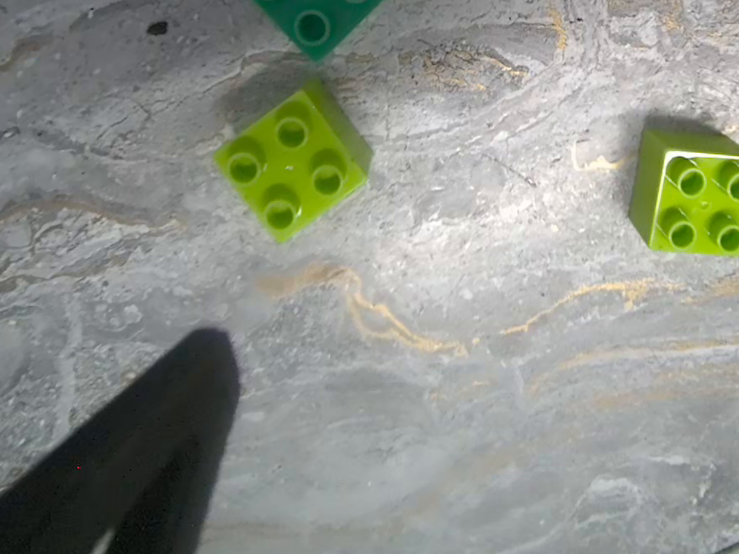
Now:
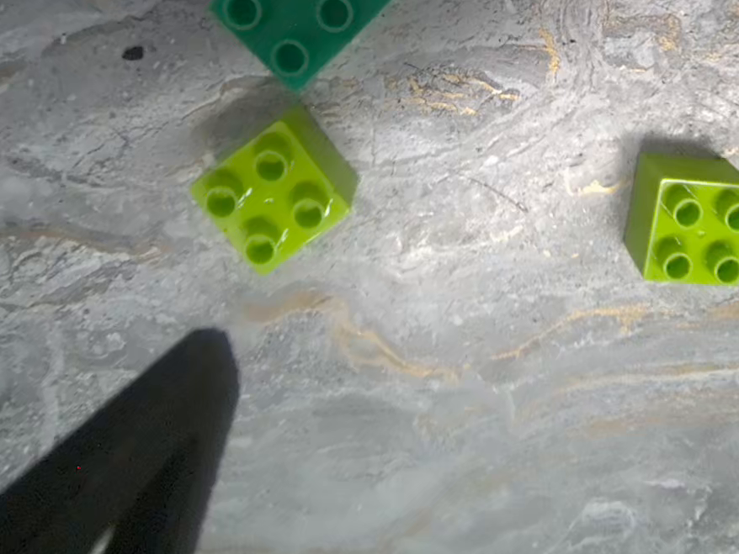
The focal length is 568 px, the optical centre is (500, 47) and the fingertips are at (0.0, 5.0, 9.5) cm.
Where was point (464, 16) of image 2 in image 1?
out of view
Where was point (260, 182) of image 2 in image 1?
[281, 149]
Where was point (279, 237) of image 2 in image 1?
[297, 208]
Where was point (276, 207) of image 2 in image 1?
[296, 174]
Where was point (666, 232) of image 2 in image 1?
[670, 203]
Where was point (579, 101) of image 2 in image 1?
[586, 78]
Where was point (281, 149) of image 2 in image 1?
[302, 117]
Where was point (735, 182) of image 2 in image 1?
[736, 154]
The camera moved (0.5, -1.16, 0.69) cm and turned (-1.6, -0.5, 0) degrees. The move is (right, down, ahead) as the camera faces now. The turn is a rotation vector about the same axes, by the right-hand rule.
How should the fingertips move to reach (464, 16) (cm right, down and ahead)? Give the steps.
In image 1: out of view, so can't triangulate
Depth by eye ≈ 17.2 cm
Right of the camera = (x - centre x) * depth / focal length = (464 - 500) * 17.2 / 568 = -1.1 cm
Down from the camera = (y - centre y) * depth / focal length = (16 - 47) * 17.2 / 568 = -0.9 cm
From the fingertips = (right, down, depth) - fingertips = (-1.1, -0.9, 17.2) - (0.0, 5.0, 9.5) = (-1.1, -5.9, 7.7) cm
If I closed now, would that point be between the fingertips? no
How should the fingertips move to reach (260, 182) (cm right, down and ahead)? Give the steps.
In image 1: (281, 149)
Lens distortion: small
Without the rotation = (281, 149) rotated by (1.6, 0.5, 0) degrees = (288, 132)
Shift in y = 132 - 182 = -50 px
Pixels from centre = 132 - 47 = 85 px
Depth = (focal length * move down - pixels from centre * move ahead) / shift = (568 * (-1.16) - 85 * 0.69) / (-50) = (-658.88 - 58.65) / (-50) = -717.53 / (-50) = 14.4 cm
Right of the camera ≈ -6.1 cm
Down from the camera ≈ 3.2 cm
From the fingertips = (right, down, depth) - fingertips = (-6.1, 3.2, 14.4) - (0.0, 5.0, 9.5) = (-6.1, -1.8, 4.9) cm
If I closed now, would that point be between the fingertips? no
